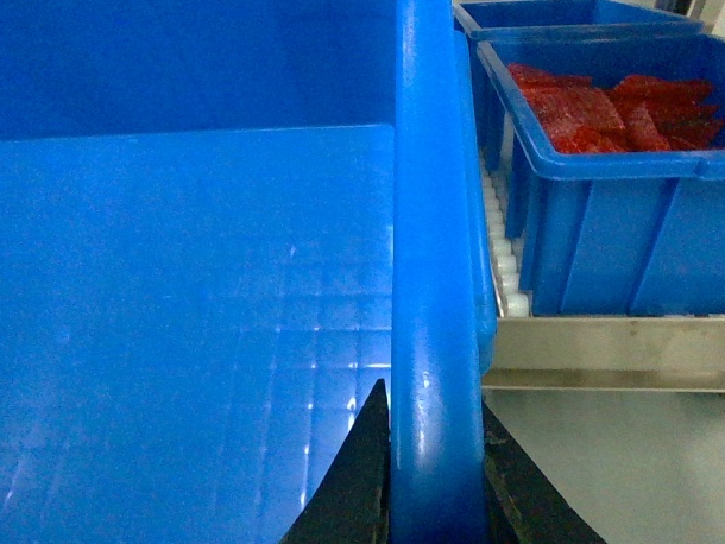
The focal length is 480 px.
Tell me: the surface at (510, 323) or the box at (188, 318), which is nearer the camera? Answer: box at (188, 318)
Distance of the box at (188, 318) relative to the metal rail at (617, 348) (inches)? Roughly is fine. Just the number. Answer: 16
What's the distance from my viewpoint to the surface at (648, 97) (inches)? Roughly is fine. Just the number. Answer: 27
